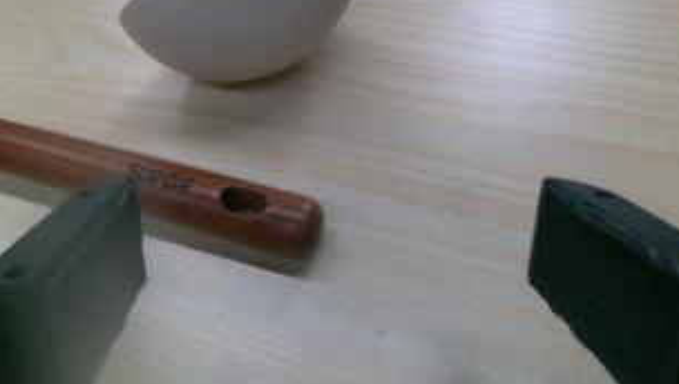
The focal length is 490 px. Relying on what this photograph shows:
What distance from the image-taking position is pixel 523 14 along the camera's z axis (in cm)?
20.9

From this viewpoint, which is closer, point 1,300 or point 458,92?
point 1,300

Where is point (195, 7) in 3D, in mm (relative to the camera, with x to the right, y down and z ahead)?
(-42, -54, 137)

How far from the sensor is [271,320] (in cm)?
13.6

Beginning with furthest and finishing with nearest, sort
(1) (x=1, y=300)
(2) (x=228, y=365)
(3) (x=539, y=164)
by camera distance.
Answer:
(3) (x=539, y=164), (2) (x=228, y=365), (1) (x=1, y=300)

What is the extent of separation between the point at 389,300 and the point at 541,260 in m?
0.053

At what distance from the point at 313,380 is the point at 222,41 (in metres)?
0.103

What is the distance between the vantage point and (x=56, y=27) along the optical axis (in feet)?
0.677

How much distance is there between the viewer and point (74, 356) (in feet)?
0.226

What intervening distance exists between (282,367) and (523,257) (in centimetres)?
7.6

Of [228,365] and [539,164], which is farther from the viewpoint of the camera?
[539,164]

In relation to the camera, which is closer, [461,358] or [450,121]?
[461,358]

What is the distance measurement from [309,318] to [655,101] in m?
0.145

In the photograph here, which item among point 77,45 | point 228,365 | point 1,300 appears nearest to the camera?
point 1,300

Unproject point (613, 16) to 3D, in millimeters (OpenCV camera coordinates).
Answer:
(112, -73, 208)

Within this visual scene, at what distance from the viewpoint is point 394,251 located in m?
0.148

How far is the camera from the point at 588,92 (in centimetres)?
18.4

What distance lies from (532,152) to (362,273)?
0.239 ft

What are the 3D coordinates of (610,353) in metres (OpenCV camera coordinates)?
(0.042, 0.025, 0.082)

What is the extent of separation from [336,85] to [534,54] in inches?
3.12

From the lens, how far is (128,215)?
88mm

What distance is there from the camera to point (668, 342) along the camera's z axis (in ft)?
0.232

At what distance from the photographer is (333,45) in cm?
19.9
